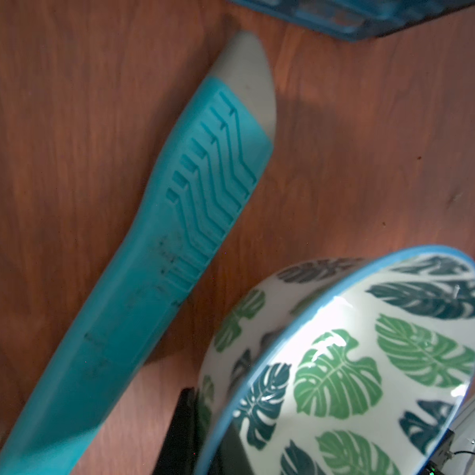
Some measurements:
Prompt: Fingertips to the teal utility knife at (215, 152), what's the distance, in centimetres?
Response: 7.8

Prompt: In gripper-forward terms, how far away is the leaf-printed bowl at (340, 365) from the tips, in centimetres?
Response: 3.4

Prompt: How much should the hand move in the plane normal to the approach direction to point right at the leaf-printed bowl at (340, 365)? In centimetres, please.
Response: 7.0 right; 2.6 down

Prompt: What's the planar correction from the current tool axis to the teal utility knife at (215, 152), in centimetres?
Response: 0.3 right; 7.5 up

